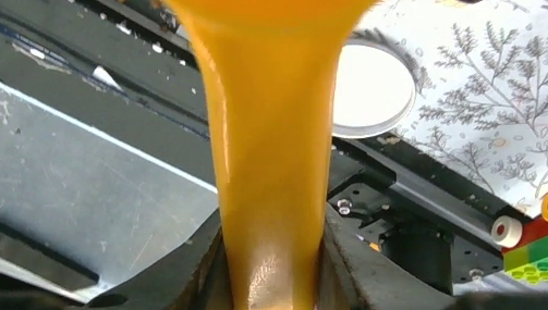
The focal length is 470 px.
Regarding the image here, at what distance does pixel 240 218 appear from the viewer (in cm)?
9.6

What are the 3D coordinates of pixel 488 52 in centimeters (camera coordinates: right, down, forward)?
(13.6, -6.5, 29.6)

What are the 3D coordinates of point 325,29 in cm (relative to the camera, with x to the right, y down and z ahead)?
(0.7, -1.7, 6.3)

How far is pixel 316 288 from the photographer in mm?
116

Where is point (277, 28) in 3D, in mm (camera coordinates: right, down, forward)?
(0, -17, 62)

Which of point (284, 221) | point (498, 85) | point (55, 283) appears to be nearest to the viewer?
point (284, 221)

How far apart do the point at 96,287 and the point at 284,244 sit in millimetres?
673

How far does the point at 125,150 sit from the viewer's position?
0.43m

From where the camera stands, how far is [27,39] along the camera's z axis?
1.147 feet

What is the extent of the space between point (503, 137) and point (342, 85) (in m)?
0.13

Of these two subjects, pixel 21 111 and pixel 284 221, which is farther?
pixel 21 111

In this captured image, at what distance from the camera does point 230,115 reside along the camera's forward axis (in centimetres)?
7.7

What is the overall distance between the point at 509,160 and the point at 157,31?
286 millimetres

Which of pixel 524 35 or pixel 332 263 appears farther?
pixel 524 35

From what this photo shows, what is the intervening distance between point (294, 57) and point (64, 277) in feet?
2.27

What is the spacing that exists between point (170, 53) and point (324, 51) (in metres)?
0.29

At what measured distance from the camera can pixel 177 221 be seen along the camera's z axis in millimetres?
516

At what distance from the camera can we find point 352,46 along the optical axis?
0.30 meters

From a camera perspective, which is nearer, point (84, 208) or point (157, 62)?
point (157, 62)

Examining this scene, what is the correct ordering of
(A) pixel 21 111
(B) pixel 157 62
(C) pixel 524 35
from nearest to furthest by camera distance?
(C) pixel 524 35 → (B) pixel 157 62 → (A) pixel 21 111

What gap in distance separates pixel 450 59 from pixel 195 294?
271 mm

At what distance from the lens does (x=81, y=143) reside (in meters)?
0.43

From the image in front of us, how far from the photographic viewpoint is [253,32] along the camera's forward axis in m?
0.06
